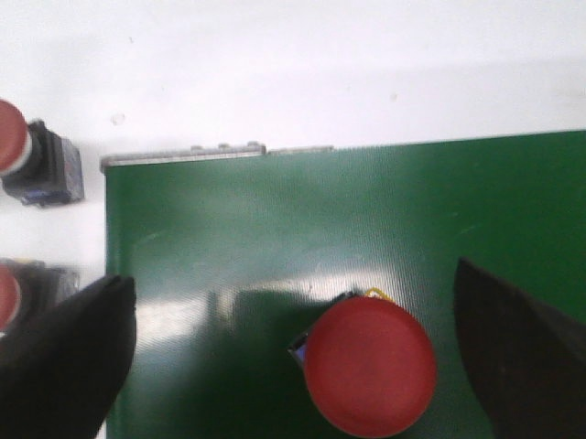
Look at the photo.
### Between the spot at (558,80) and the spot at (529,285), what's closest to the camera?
spot at (529,285)

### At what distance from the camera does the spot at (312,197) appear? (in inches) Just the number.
8.4

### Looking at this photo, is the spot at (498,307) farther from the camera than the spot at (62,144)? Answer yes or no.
no

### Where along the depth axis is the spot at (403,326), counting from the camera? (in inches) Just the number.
5.2

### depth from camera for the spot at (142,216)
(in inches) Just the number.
8.2

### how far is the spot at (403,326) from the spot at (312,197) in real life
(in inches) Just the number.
3.6

